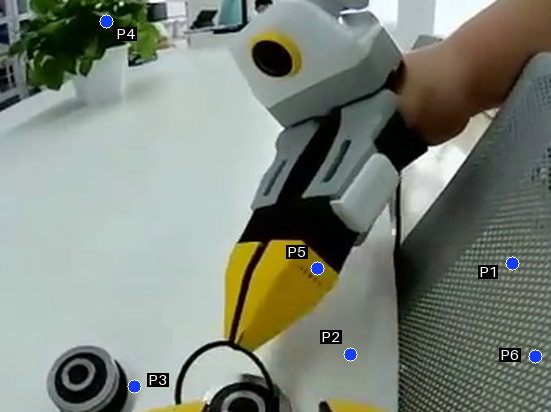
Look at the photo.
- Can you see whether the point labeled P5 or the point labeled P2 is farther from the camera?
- The point labeled P2 is further away.
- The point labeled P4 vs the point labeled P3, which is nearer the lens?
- The point labeled P3 is in front.
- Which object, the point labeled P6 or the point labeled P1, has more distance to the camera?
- The point labeled P1 is the more distant one.
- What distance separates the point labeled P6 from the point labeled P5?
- Roughly 5 in in a straight line.
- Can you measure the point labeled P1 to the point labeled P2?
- ~4 in
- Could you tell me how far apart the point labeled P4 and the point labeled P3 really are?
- It's about 28 in.
